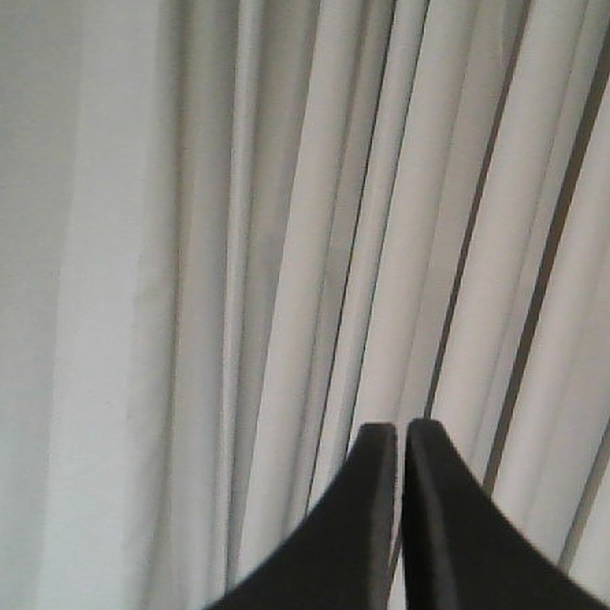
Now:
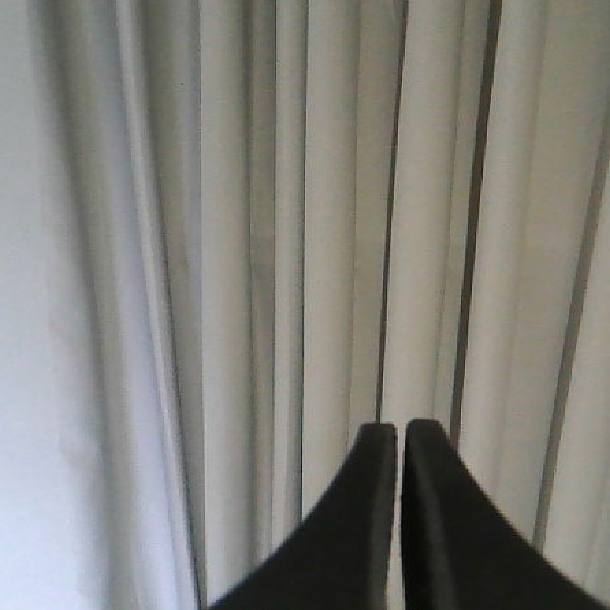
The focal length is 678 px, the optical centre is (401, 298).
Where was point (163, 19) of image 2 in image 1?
[274, 28]
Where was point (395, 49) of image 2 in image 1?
[504, 83]
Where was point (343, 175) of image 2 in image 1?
[431, 206]
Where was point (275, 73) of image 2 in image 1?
[378, 93]
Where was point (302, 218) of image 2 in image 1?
[384, 243]
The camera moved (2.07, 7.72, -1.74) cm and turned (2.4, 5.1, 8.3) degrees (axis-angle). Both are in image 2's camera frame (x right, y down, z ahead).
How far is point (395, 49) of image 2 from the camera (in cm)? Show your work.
Same point in image 1: (504, 83)
Lens distortion: small
Corrected for the turn = (504, 83) rotated by (-2.4, -5.1, -8.3) degrees = (413, 107)
Shift in y = 107 - 49 = 58 px
Pixels from centre = 107 - 298 = -191 px
Depth = (focal length * move down - pixels from centre * move ahead) / shift = (678 * 7.72 - (-191) * (-1.74)) / 58 = (5234.16 - 332.34) / 58 = 4901.82 / 58 = 84.5 cm
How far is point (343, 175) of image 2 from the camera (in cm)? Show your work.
Same point in image 1: (431, 206)
Lens distortion: small
Corrected for the turn = (431, 206) rotated by (-2.4, -5.1, -8.3) degrees = (359, 236)
Shift in y = 236 - 175 = 61 px
Pixels from centre = 236 - 298 = -62 px
Depth = (focal length * move down - pixels from centre * move ahead) / shift = (678 * 7.72 - (-62) * (-1.74)) / 61 = (5234.16 - 107.88) / 61 = 5126.28 / 61 = 84.0 cm
